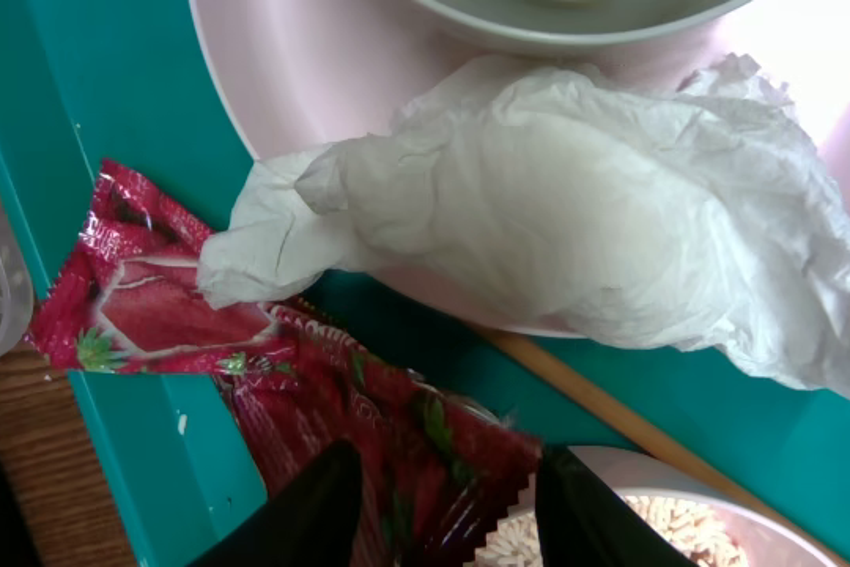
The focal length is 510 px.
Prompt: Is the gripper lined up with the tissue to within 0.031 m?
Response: no

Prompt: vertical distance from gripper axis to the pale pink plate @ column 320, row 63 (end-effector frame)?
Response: 0.066 m up

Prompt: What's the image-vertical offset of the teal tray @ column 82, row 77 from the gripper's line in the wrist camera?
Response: 0.062 m up

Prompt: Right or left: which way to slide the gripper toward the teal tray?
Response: left

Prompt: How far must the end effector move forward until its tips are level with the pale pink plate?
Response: ~0.073 m

